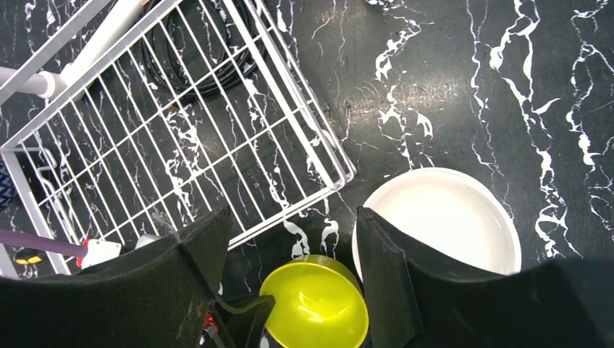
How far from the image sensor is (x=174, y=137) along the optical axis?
400 mm

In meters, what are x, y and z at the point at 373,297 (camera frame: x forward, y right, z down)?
(0.110, 0.023, 0.042)

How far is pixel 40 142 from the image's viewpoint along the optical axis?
45.7 cm

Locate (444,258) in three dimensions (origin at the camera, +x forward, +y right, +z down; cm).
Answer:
(8.4, 3.7, 2.2)

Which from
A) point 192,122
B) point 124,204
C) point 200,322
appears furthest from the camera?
point 124,204

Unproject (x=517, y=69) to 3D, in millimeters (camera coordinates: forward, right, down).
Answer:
(295, 199, -102)

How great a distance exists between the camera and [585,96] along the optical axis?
11.14 inches

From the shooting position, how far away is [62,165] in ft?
1.500

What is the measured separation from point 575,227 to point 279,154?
30.6 cm

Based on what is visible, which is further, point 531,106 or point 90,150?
point 90,150

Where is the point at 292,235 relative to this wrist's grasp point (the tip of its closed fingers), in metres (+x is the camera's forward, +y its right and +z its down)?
(0.222, -0.010, 0.052)

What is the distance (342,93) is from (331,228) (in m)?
0.150

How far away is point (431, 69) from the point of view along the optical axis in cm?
31.5

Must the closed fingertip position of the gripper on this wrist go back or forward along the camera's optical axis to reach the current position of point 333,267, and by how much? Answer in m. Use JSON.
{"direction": "forward", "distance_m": 0.162}

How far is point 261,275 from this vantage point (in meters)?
0.388

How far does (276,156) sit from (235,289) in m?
0.179

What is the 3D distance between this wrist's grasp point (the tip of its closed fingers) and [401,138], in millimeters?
217

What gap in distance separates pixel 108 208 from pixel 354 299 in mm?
358

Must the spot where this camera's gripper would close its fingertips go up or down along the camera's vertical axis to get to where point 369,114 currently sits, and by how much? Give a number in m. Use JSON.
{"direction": "up", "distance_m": 0.084}

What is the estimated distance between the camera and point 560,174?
0.294 metres

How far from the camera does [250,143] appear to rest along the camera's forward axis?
0.371 metres

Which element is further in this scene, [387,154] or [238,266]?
[238,266]

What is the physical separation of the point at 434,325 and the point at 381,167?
284mm

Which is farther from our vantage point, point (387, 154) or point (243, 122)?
point (243, 122)

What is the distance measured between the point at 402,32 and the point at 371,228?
273 mm

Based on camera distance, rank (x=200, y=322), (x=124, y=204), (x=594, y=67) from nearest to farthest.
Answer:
(x=200, y=322) < (x=594, y=67) < (x=124, y=204)

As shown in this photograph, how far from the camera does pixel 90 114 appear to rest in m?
0.435
